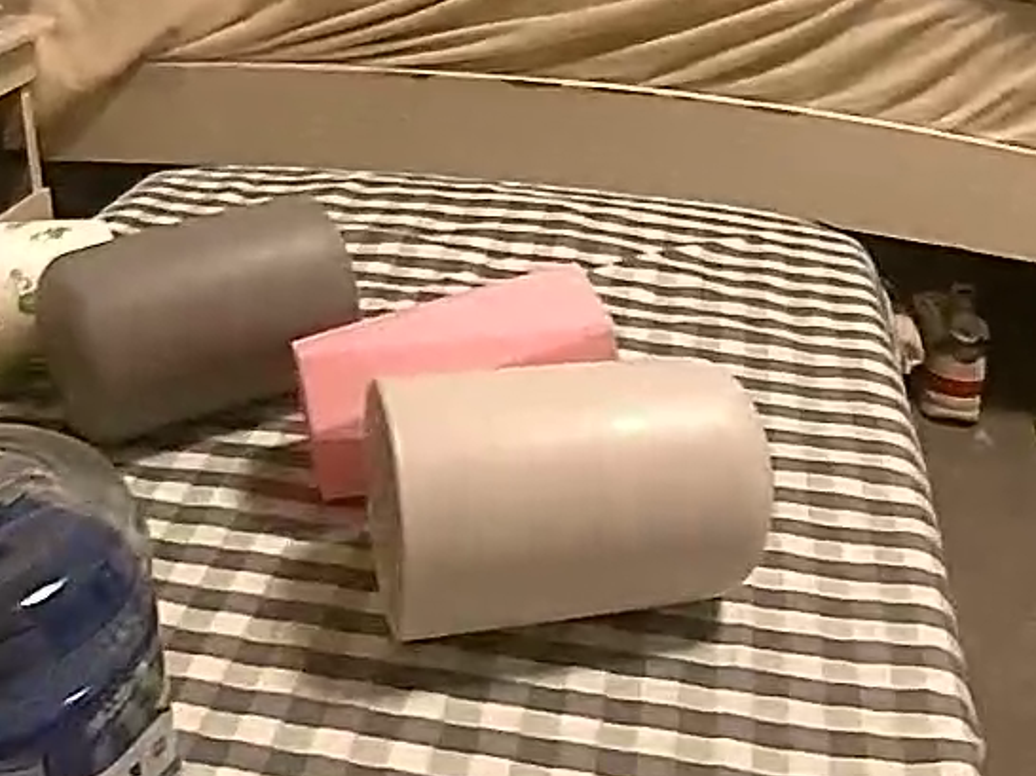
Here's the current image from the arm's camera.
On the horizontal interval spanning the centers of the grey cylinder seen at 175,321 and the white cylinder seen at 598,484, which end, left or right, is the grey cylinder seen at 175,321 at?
left
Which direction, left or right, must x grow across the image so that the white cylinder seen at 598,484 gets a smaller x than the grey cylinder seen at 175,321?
left
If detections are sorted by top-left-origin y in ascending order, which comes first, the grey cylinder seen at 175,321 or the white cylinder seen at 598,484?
the grey cylinder
